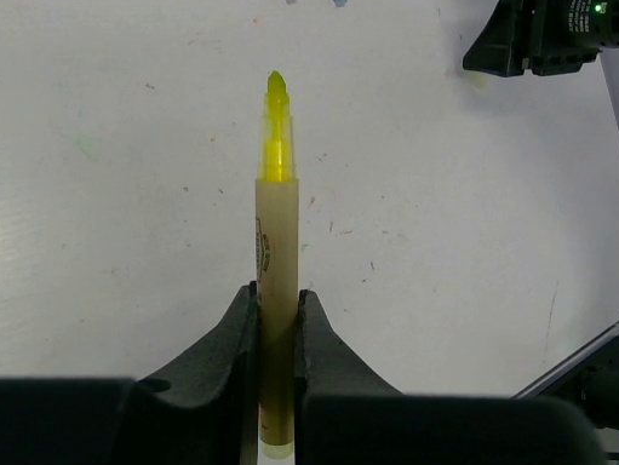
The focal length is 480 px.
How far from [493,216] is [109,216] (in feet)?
1.234

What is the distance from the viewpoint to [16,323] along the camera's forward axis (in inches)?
10.90

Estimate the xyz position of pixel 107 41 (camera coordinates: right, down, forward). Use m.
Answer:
(-0.138, -0.130, 0.322)

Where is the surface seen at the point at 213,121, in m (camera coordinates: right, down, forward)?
(-0.071, -0.083, 0.355)

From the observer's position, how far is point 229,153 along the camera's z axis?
0.358m

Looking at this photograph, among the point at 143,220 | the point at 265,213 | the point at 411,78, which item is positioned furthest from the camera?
the point at 411,78

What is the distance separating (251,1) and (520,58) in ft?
0.758

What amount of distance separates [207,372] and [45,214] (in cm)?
25.8

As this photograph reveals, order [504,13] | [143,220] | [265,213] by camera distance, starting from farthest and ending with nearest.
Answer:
1. [504,13]
2. [143,220]
3. [265,213]

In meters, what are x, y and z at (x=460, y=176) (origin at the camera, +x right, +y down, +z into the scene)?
(0.153, -0.057, 0.481)

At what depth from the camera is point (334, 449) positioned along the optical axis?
32mm

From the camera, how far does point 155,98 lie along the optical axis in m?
0.334

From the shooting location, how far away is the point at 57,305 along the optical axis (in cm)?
28.9

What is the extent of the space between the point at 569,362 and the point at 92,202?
52.3 cm

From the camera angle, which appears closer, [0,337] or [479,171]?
[0,337]

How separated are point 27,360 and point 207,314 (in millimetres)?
114

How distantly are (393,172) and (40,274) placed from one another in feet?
0.969

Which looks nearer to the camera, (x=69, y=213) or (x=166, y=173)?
(x=69, y=213)

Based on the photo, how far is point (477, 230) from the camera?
48.5cm

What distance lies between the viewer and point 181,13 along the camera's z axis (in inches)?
13.81

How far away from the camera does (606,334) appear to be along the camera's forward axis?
22.76 inches

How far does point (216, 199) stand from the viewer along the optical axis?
348 millimetres

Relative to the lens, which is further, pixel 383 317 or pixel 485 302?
pixel 485 302
